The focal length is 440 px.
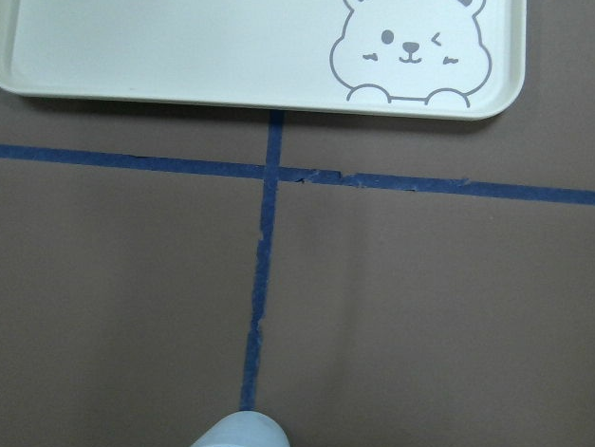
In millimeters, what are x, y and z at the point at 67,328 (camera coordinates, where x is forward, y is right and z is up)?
(303, -158, -73)

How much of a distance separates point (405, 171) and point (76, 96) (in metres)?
0.237

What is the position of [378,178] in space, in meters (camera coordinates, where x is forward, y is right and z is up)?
(0.305, 0.056, 0.031)

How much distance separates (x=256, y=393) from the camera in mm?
294

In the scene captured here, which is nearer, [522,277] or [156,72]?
[522,277]

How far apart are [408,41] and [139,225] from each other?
0.231 meters

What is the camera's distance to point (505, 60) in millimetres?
308

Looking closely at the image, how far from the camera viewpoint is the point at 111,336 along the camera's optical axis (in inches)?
11.85

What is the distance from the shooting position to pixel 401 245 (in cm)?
30.0

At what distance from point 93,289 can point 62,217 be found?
0.056m

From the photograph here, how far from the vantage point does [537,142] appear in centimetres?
30.4

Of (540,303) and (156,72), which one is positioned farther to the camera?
(156,72)

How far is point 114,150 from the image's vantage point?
1.028 ft

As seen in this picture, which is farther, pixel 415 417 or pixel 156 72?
pixel 156 72

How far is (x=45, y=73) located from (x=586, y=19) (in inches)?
15.48

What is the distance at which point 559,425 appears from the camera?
0.286 meters

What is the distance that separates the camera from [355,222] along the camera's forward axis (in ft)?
0.993

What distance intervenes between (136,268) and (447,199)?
220 mm

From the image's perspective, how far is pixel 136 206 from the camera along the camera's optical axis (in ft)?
1.014

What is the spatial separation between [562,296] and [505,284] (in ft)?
0.126

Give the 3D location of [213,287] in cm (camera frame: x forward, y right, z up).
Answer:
(30.2, -5.7, -4.4)
